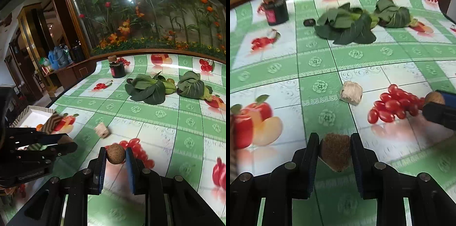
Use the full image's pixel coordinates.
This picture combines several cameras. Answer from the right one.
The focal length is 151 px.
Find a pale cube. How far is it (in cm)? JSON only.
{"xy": [351, 96], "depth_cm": 17.1}
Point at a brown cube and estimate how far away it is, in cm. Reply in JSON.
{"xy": [336, 152], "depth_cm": 10.7}
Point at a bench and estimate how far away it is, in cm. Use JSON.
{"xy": [360, 70], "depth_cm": 22.2}
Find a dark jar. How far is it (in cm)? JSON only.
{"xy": [276, 12], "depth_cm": 29.2}
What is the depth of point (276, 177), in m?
0.067
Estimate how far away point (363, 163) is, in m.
0.084
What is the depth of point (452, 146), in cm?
14.9
